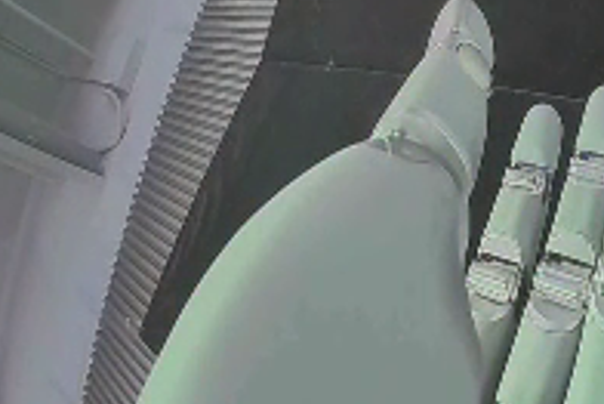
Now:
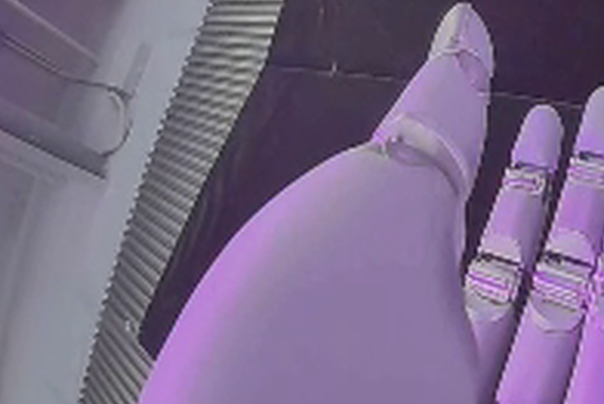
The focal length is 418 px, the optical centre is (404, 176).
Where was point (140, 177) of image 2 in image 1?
[138, 174]
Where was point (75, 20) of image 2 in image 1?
[70, 17]
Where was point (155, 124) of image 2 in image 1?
[152, 121]
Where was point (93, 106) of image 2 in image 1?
[90, 104]
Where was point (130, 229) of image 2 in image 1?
[130, 227]
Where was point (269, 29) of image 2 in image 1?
[265, 23]
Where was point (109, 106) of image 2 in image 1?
[105, 103]
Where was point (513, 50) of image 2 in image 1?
[512, 45]
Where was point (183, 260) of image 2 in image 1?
[183, 257]
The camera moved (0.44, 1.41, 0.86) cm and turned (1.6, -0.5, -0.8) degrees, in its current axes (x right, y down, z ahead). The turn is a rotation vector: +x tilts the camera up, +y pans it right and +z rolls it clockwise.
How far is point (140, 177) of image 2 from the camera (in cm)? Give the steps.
Same point in image 1: (138, 174)
Lens distortion: too large to triangulate
Estimated depth ≈ 126.6 cm
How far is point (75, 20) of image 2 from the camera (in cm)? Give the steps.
Same point in image 1: (70, 17)
Lens distortion: too large to triangulate
Estimated depth ≈ 143.3 cm
